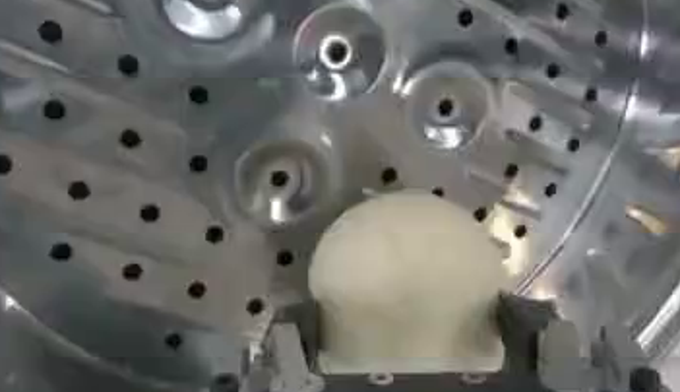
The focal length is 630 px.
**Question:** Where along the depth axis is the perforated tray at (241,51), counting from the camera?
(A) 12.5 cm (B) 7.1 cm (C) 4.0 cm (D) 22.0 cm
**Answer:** D

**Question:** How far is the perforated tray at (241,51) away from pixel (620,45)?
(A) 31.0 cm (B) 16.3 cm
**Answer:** B

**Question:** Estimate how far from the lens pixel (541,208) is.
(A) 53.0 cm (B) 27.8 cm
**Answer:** B

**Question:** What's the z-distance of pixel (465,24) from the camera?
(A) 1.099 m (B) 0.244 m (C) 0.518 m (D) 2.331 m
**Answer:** B

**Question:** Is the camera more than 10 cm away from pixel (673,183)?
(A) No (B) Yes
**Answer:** B

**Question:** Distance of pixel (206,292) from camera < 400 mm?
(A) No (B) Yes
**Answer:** B

